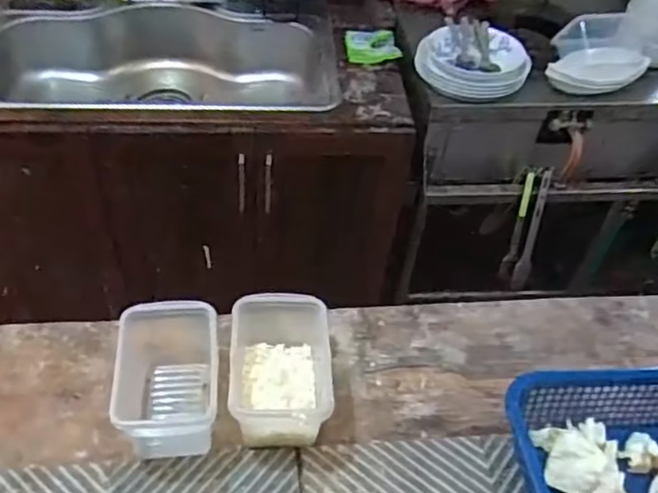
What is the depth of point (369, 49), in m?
1.43
